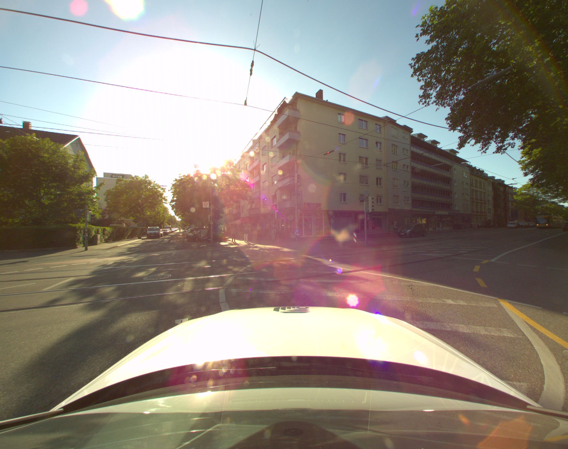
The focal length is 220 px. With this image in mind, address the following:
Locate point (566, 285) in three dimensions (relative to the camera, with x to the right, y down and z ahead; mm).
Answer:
(7150, 1527, 5369)

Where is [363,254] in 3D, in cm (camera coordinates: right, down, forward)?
(428, 157, 1156)

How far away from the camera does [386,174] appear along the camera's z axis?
3334 centimetres

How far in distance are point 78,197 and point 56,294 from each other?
23.2 metres

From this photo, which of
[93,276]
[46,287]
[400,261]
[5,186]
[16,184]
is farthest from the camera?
[5,186]

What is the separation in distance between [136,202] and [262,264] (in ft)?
192

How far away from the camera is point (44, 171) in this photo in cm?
2061

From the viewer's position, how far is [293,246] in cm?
1789

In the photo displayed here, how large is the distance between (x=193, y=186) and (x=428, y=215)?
41.5 metres

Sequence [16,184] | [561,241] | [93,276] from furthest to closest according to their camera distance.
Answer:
[16,184] > [561,241] > [93,276]

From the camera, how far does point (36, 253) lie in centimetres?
1637

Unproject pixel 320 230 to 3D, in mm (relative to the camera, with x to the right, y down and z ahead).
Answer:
(4776, 698, 28241)

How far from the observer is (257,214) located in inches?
1448

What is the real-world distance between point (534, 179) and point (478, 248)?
5162cm

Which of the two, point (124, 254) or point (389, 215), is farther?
point (389, 215)

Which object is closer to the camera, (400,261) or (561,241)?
(400,261)

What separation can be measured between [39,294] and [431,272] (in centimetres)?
1105

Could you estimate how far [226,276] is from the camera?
7.14 metres

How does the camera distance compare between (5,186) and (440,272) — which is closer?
(440,272)

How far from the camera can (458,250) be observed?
1209cm

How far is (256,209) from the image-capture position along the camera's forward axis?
127 ft

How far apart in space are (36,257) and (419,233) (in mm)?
35225

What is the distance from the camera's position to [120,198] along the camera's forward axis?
56641 mm
